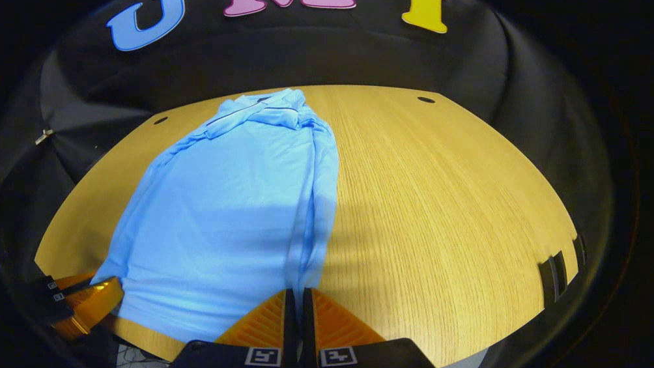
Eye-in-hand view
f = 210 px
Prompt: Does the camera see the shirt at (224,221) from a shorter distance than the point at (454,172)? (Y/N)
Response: Y

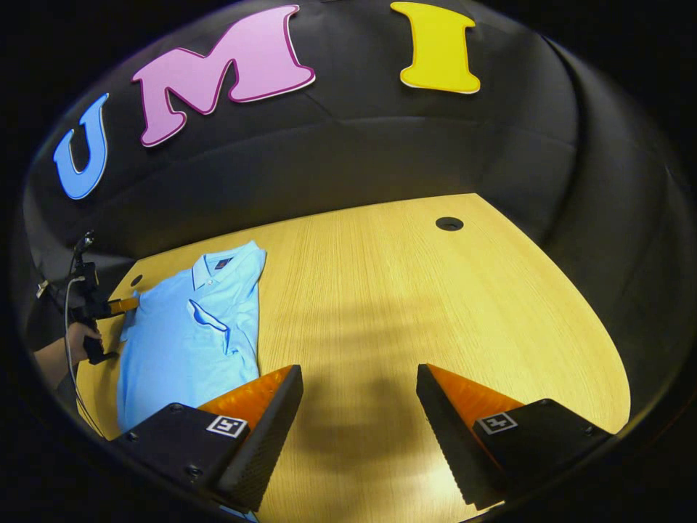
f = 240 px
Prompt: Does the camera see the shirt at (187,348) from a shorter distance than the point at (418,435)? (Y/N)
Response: N

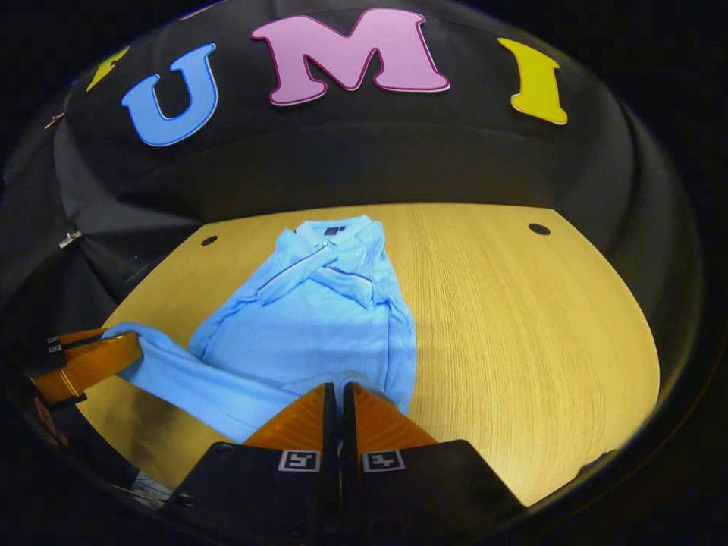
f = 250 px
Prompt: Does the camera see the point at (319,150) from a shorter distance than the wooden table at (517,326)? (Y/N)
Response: N

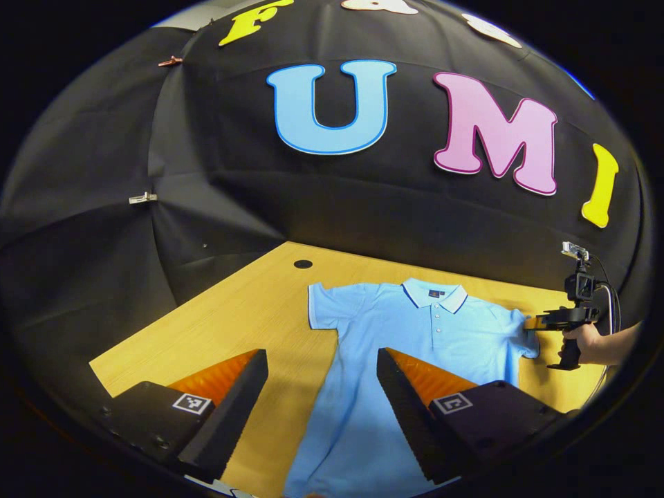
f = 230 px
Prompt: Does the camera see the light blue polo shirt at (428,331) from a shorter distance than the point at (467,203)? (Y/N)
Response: Y

